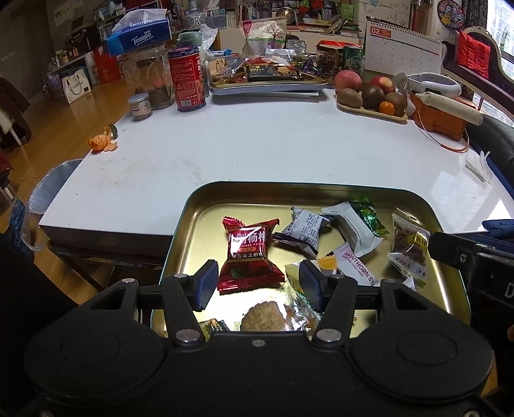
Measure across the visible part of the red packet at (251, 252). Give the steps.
Actual size ≈ 6.3 cm
Edge pixels: (250, 289), (253, 224)
Apparent size = √((253 - 250)² + (289 - 224)²) = 65 px
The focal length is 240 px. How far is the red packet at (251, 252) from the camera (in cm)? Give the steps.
Distance from the camera = focal length · actual size / apparent size = 240 · 6.3 / 65 = 23.3 cm
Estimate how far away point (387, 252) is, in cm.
24.4
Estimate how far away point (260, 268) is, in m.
0.216
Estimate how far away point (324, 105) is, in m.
0.526
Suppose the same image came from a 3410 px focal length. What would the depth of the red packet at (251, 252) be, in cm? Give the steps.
Distance from the camera = focal length · actual size / apparent size = 3410 · 6.3 / 65 = 330.5 cm
